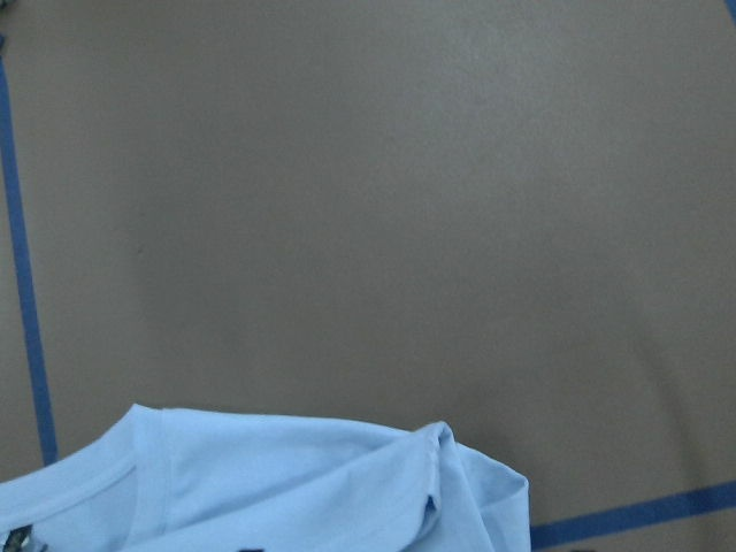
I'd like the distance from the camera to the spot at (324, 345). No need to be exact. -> It's roughly 10 inches from the lens.
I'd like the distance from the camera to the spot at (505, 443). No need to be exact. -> It's roughly 9 inches from the lens.
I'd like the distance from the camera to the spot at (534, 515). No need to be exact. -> It's roughly 9 inches from the lens.
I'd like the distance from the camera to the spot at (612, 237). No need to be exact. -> It's roughly 10 inches from the lens.
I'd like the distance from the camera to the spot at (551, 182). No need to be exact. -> It's roughly 10 inches from the lens.
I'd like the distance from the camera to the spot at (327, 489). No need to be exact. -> It's roughly 10 inches from the lens.
